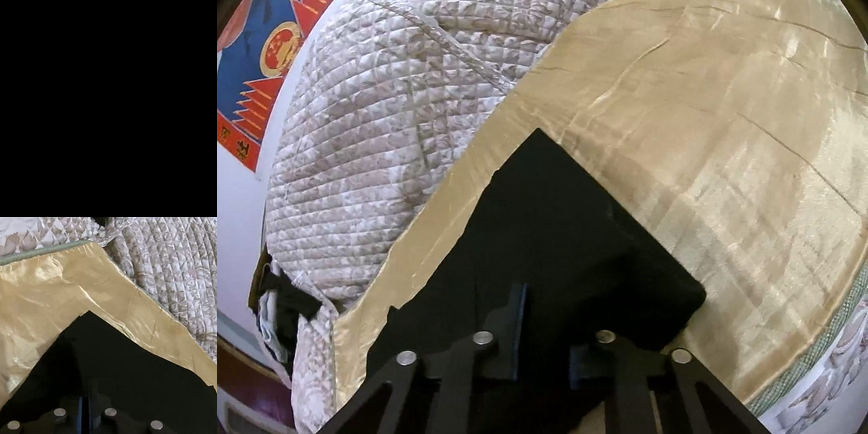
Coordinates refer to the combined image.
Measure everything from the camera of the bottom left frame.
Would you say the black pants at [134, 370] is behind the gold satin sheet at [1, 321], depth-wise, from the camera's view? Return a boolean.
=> true
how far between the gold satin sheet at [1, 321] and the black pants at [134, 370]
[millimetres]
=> 155 millimetres
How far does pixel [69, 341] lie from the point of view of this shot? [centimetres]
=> 14.7 centimetres
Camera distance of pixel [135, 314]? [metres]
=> 0.291 metres
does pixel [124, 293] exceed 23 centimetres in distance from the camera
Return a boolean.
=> true
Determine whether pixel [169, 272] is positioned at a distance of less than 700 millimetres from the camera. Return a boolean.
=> true
